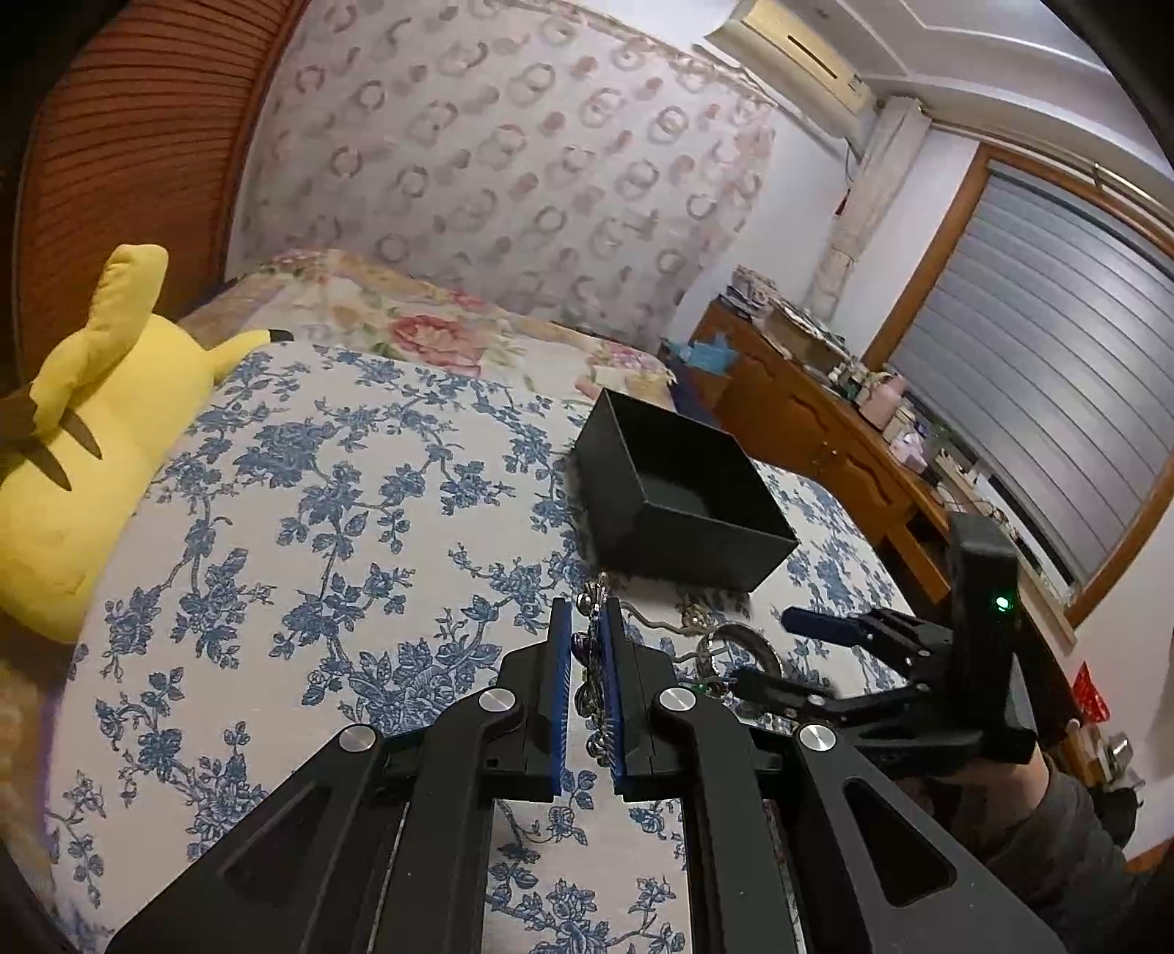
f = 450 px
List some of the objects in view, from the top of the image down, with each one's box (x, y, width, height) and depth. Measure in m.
- floral bedding: [181, 250, 493, 159], 0.914 m
- wooden cabinet: [693, 303, 256, 302], 1.709 m
- pink bottle: [859, 376, 47, 55], 1.485 m
- black box: [572, 390, 225, 202], 0.365 m

